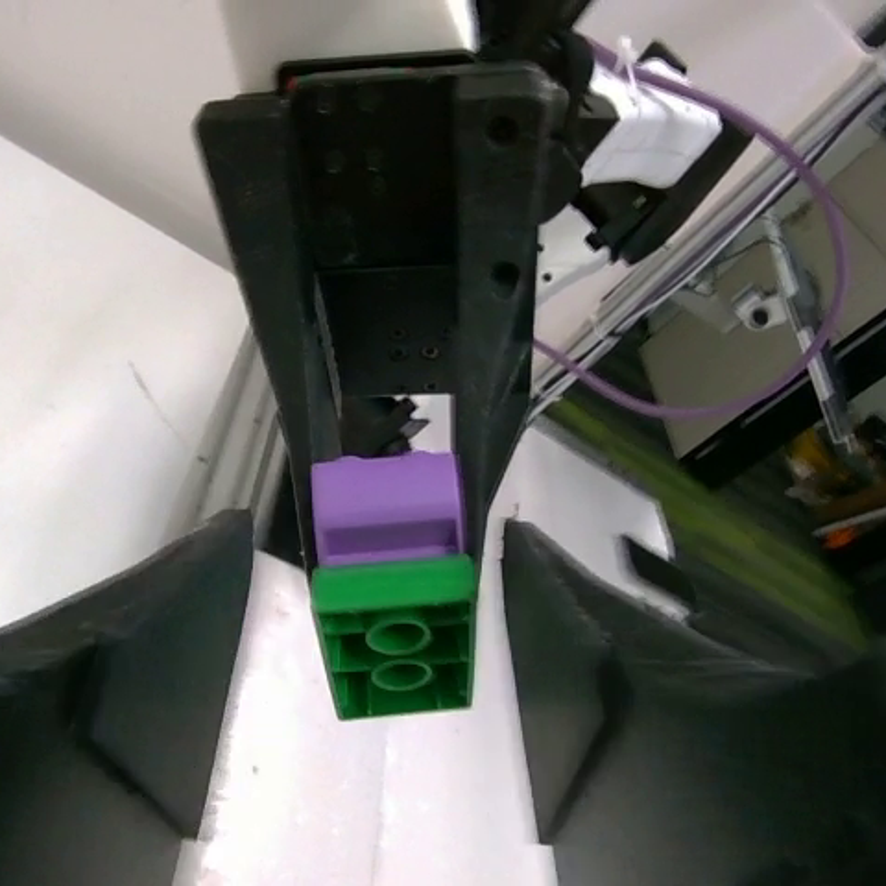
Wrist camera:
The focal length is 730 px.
Question: Is the 64 mm finger gap too small to fit the purple lego seen at <383, 508>?
Answer: no

Question: Given a maximum jaw aperture of 57 mm, is the green lego seen at <394, 619> narrow enough to be grasped between the jaws?
Answer: yes

Question: Tell me the move, in the camera's own directions (left/right, up/down, forward/back), that brings the green lego seen at <394, 619> to where the purple lego seen at <383, 508> is. A rough figure will do.
Answer: left: 2 mm, up: 24 mm, forward: 2 mm

